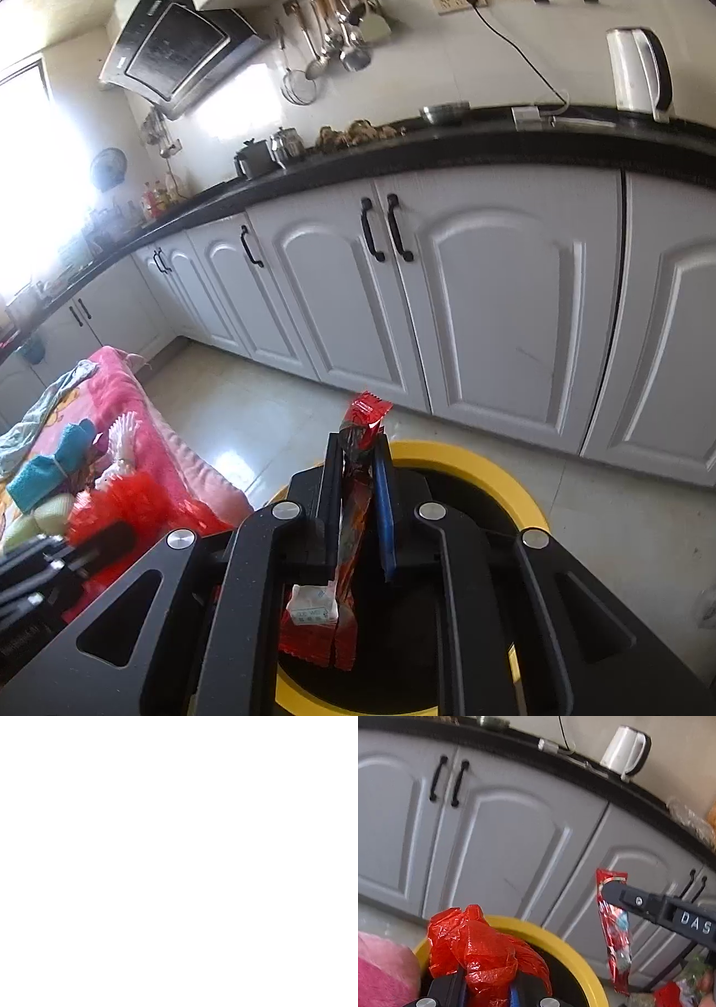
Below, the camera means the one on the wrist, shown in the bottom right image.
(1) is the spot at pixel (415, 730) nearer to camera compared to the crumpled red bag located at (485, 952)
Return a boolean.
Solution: false
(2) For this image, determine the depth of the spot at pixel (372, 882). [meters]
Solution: approximately 0.726 meters
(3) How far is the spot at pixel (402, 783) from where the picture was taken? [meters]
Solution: approximately 0.577 meters
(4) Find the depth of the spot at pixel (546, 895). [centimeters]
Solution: approximately 73.7 centimeters
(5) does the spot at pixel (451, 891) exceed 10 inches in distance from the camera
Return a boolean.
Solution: true
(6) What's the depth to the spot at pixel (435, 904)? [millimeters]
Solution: approximately 764 millimeters
